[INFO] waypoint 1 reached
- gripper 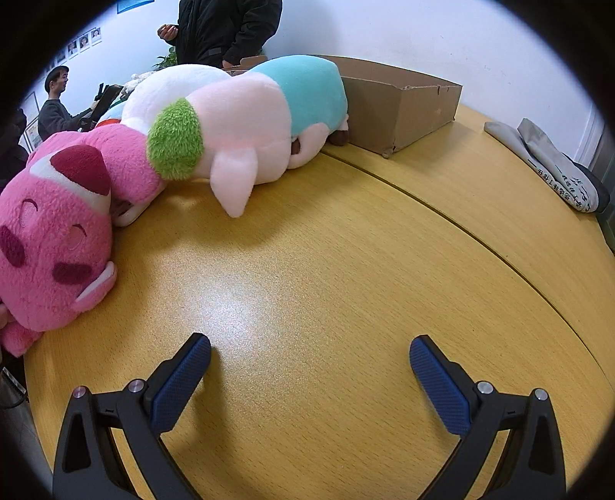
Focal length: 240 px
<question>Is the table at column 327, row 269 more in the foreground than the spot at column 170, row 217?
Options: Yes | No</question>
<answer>Yes</answer>
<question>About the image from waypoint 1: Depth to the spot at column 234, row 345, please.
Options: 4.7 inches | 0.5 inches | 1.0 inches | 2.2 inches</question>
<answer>4.7 inches</answer>
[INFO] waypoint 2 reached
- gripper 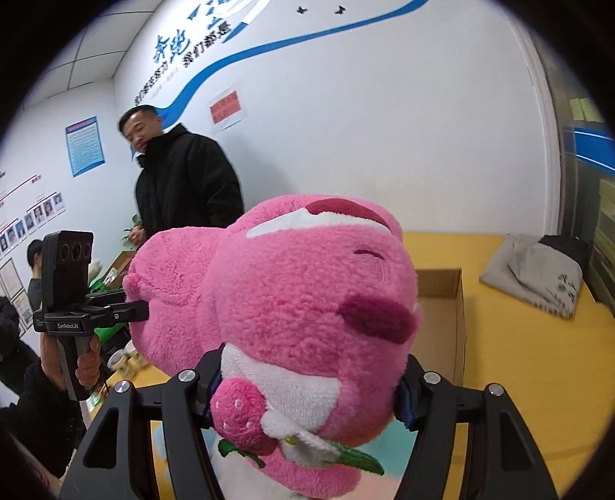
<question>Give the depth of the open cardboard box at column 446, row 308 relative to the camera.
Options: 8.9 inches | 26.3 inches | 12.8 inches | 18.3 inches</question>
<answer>18.3 inches</answer>
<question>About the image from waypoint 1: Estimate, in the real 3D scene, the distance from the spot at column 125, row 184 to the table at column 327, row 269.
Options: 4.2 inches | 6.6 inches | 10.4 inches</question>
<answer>6.6 inches</answer>
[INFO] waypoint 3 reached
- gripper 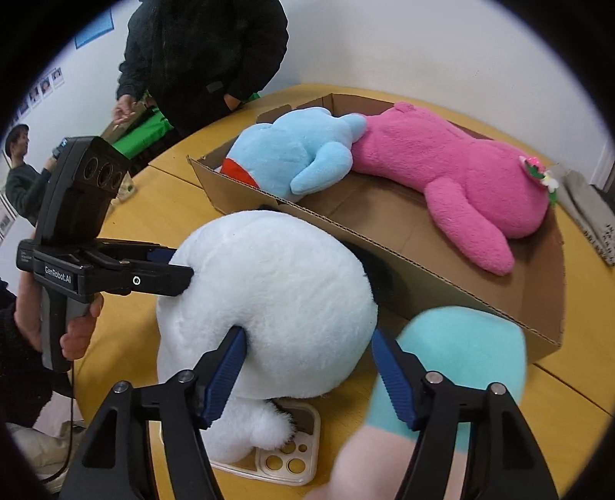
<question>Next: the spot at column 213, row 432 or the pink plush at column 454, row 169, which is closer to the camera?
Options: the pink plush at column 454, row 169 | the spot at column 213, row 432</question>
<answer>the spot at column 213, row 432</answer>
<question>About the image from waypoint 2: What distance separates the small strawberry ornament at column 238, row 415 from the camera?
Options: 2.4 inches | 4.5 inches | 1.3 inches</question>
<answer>2.4 inches</answer>
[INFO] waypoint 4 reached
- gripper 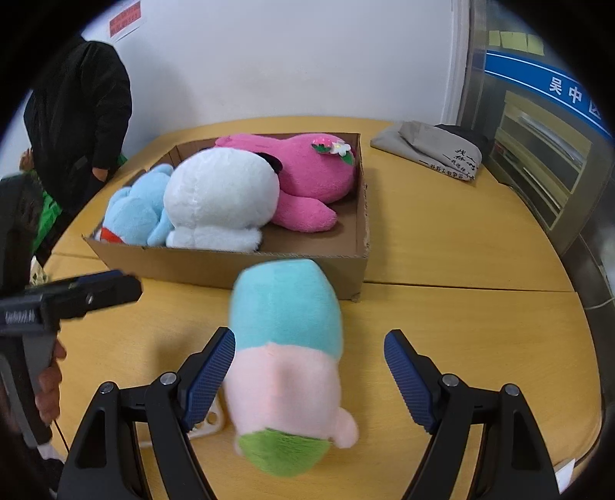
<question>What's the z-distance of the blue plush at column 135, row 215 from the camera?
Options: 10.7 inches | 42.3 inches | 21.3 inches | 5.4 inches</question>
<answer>10.7 inches</answer>
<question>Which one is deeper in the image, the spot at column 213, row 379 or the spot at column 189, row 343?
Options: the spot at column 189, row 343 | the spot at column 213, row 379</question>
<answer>the spot at column 189, row 343</answer>
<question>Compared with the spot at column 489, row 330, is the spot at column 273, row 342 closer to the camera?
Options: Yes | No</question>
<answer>Yes</answer>
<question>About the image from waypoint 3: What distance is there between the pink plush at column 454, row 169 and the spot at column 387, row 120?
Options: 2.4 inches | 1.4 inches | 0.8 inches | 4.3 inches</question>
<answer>4.3 inches</answer>
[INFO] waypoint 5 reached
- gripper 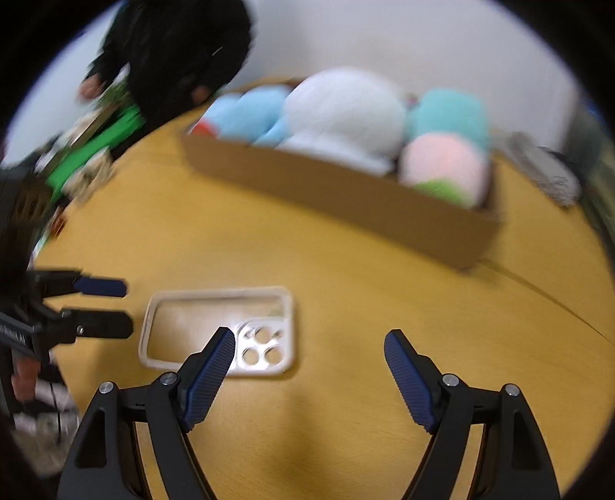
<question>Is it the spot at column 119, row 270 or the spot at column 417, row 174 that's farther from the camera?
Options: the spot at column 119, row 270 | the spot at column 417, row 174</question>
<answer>the spot at column 119, row 270</answer>
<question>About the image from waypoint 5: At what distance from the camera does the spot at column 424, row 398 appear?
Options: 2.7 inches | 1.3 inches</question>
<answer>2.7 inches</answer>
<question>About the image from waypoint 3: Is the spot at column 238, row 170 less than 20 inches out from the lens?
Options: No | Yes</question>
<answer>Yes</answer>
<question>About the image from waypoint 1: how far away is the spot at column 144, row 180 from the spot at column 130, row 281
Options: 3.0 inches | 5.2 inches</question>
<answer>3.0 inches</answer>
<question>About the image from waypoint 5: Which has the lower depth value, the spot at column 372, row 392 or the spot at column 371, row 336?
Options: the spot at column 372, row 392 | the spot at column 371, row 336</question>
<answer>the spot at column 372, row 392</answer>
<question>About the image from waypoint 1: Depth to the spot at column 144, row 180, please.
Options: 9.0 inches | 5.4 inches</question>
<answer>5.4 inches</answer>
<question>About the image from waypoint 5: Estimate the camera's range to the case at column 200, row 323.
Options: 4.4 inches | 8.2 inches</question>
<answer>8.2 inches</answer>
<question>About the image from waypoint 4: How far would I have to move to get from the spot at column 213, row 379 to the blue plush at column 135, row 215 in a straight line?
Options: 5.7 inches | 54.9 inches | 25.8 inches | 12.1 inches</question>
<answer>12.1 inches</answer>
